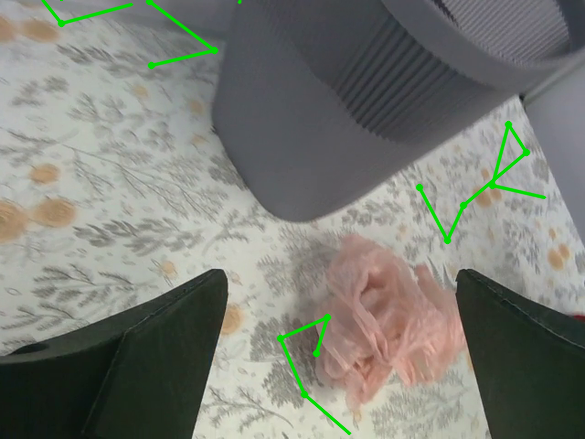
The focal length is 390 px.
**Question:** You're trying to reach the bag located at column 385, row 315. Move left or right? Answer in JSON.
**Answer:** {"estimate": "right"}

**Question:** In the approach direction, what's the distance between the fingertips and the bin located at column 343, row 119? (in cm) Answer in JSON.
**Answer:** {"estimate_cm": 15.8}

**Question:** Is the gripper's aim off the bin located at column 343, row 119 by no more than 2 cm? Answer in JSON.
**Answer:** {"estimate": false}

